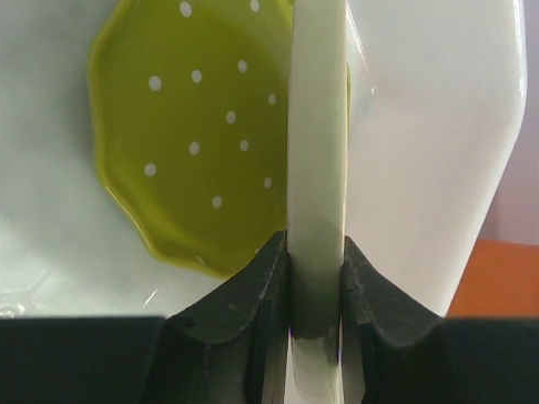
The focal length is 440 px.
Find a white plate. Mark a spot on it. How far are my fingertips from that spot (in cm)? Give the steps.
Where the fingertips would meet: pixel (313, 243), depth ≈ 14.9 cm
White plate: pixel (317, 78), depth ≈ 11.5 cm
Ahead = object depth − fingertip depth = 11.5 − 14.9 = -3.4 cm
Right of the fingertips ≈ 0.1 cm
Down from the fingertips ≈ -4.8 cm
Straight-line distance = √(ahead² + right² + down²) = √((-3.4)² + 0.1² + (-4.8)²) = 5.9 cm
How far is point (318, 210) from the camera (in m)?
0.116
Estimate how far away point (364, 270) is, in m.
0.107
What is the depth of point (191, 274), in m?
0.262
